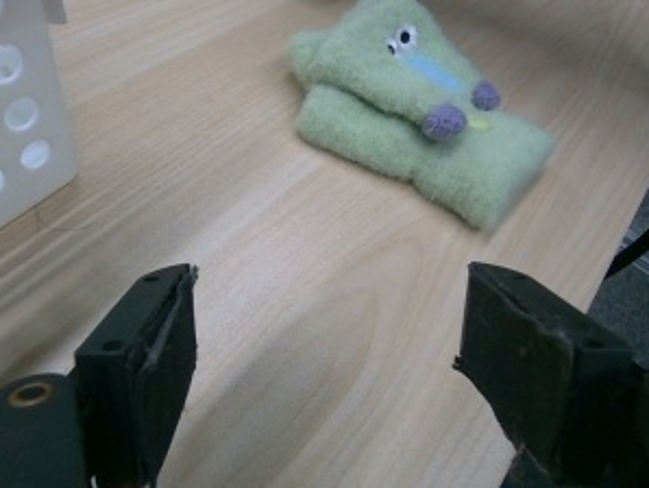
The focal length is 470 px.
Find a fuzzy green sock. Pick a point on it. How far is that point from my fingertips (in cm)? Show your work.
Where the fingertips would meet: pixel (334, 293), depth ≈ 11.4 cm
Fuzzy green sock: pixel (401, 112), depth ≈ 18.0 cm
Forward = object depth - fingertip depth = 18.0 - 11.4 = 6.6 cm
Right of the fingertips ≈ 3.1 cm
Down from the fingertips ≈ -6.5 cm
Straight-line distance = √(forward² + right² + down²) = √(6.6² + 3.1² + (-6.5)²) = 9.8 cm
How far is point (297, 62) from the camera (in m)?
0.189
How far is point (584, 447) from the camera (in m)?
0.070
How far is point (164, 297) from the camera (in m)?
0.083
